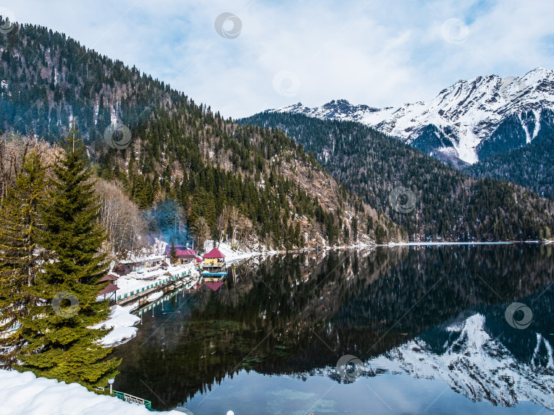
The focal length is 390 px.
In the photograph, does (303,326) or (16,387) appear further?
(303,326)

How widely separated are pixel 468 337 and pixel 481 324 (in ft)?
22.2

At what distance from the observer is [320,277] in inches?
3082

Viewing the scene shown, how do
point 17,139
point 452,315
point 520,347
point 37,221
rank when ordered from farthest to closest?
point 17,139 → point 452,315 → point 520,347 → point 37,221

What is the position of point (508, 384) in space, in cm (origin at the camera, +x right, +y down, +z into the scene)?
(1730, 1328, 2891)

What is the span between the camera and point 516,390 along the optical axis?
28.0 m

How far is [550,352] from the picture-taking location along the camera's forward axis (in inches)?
1411

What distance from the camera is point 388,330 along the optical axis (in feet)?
140

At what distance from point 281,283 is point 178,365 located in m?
42.2

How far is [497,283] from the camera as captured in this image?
73382 millimetres

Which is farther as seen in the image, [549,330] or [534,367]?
[549,330]

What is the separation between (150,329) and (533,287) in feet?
215

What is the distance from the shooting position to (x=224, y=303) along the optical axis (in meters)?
54.1

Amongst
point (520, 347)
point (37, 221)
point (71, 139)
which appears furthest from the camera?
point (520, 347)

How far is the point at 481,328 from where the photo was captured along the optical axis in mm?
44452

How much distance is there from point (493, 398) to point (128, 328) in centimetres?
3198

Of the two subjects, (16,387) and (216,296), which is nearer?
(16,387)

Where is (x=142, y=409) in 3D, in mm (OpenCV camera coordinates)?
(-4818, 7243, 13788)

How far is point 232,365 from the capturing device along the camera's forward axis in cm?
3065

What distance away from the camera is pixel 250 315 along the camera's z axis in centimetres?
4745

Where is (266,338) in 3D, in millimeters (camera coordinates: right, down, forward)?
(-1005, 12945, 38211)

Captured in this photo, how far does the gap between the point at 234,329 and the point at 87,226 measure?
23794 millimetres

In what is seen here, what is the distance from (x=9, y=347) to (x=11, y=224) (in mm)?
8644
